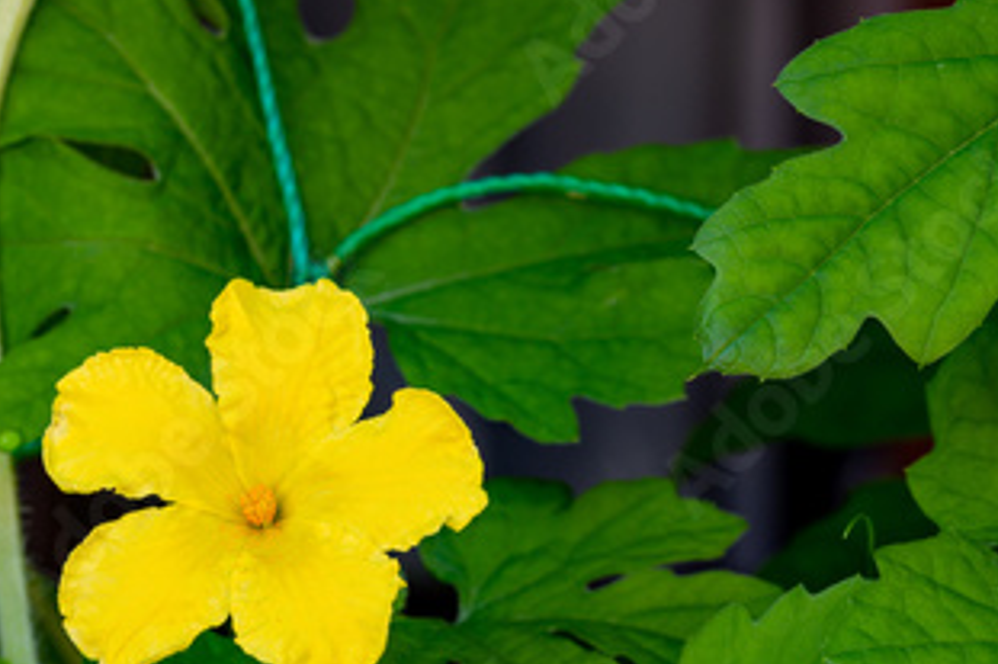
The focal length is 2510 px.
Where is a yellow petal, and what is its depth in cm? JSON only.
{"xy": [393, 476], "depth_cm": 39.0}
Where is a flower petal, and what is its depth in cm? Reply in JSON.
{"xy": [287, 370], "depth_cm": 39.3}
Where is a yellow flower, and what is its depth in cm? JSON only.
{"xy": [255, 492], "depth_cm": 39.9}
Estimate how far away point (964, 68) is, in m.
0.39
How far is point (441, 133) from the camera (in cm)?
51.8
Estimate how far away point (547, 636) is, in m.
0.45
